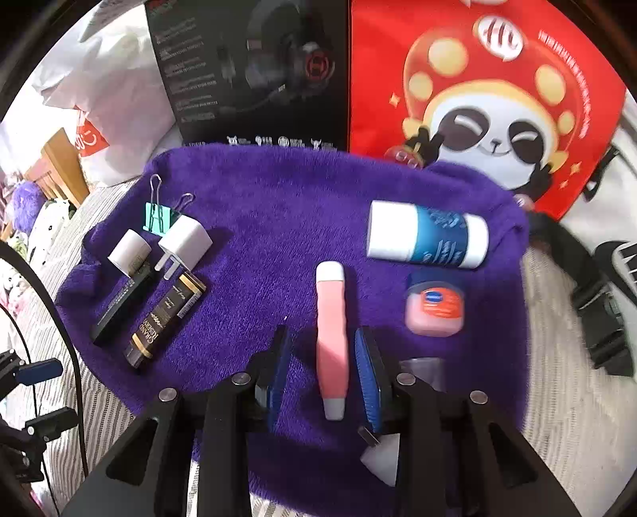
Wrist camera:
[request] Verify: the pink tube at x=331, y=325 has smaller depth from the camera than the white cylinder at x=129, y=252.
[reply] yes
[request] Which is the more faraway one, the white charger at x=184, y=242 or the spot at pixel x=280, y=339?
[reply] white charger at x=184, y=242
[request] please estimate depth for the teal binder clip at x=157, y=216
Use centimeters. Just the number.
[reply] 17.6
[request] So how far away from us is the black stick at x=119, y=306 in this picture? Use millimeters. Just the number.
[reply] 132
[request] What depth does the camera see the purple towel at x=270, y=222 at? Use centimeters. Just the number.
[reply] 18.0
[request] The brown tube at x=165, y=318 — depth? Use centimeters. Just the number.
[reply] 13.2
